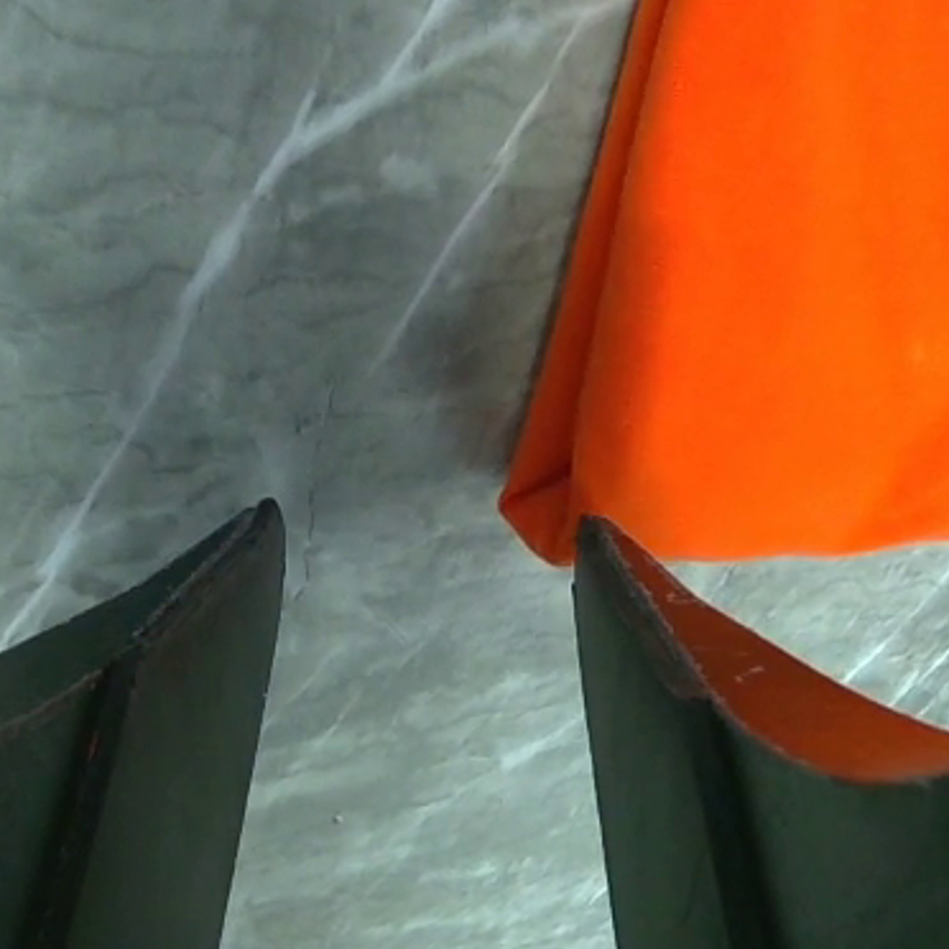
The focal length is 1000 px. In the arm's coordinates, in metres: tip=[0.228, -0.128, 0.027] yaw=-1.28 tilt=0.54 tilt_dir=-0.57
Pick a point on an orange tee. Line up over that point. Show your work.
Orange tee: at (932, 253)
Going straight down, the gripper lands at: (382, 467)
Offset right in the picture: about 0.094 m
Offset up in the picture: about 0.029 m
Picture right, in the arm's axes = (cos(yaw), sin(yaw)) = (cos(-1.28), sin(-1.28)) = (0.287, -0.958)
Picture up, in the arm's axes = (-sin(yaw), cos(yaw)) = (0.958, 0.287)
Move = offset right * picture right + offset up * picture up = 0.094 * (0.287, -0.958) + 0.029 * (0.958, 0.287) = (0.055, -0.082) m
Target = tip + move = (0.228, -0.128) + (0.055, -0.082) = (0.283, -0.210) m
Distance to move = sqrt(0.055^2 + (-0.082)^2) = 0.099 m
Lined up to begin with (within 0.02 m)? 0.099 >= 0.02, so no
